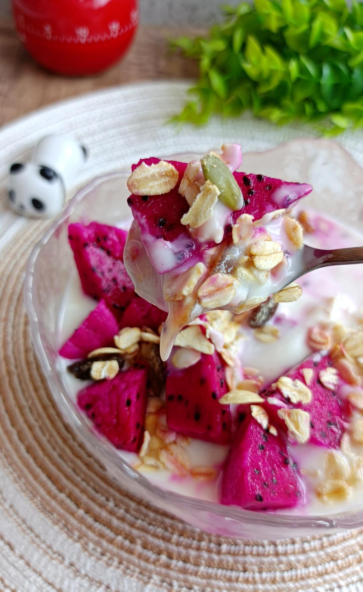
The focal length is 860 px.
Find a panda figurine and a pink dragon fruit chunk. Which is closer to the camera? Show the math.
Panda figurine: pixel (45, 176), depth ≈ 27.2 cm
Pink dragon fruit chunk: pixel (175, 206), depth ≈ 19.4 cm
Compare the depths: 19.4 < 27.2
Closer: pink dragon fruit chunk
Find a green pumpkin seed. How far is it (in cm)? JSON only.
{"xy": [222, 181], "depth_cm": 19.1}
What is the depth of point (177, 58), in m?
0.35
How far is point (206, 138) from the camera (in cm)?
31.3
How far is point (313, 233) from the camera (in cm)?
26.1
